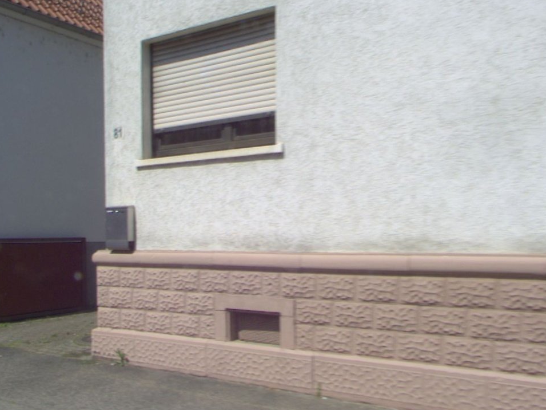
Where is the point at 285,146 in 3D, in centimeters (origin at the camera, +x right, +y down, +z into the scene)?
(11, -52, 531)

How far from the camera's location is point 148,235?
6.23 metres

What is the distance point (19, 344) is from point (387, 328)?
17.3 ft

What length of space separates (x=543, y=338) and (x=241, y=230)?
280 cm

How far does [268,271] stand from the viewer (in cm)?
537

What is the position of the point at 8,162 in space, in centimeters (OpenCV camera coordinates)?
(-456, -71, 955)

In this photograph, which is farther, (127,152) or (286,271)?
(127,152)

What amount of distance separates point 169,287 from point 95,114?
6234mm

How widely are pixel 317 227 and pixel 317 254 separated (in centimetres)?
25

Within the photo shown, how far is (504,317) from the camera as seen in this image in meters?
4.28

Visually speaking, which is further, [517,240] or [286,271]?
[286,271]

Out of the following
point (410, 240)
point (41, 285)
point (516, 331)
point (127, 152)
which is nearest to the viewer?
point (516, 331)

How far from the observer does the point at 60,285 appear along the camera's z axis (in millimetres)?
10109

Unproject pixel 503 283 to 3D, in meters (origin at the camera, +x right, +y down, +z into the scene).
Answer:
(1.75, 0.57, 4.31)

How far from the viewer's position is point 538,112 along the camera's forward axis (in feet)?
14.2

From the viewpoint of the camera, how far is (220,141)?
19.7 feet

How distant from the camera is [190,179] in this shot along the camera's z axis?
5.96 metres

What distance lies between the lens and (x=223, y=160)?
5.74 meters

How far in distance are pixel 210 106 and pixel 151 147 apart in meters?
0.89

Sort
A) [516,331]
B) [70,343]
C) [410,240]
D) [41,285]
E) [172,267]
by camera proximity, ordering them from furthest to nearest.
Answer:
[41,285] > [70,343] > [172,267] > [410,240] > [516,331]

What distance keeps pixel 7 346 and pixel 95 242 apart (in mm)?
3913

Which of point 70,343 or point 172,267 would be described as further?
point 70,343

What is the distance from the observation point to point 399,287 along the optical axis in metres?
4.71
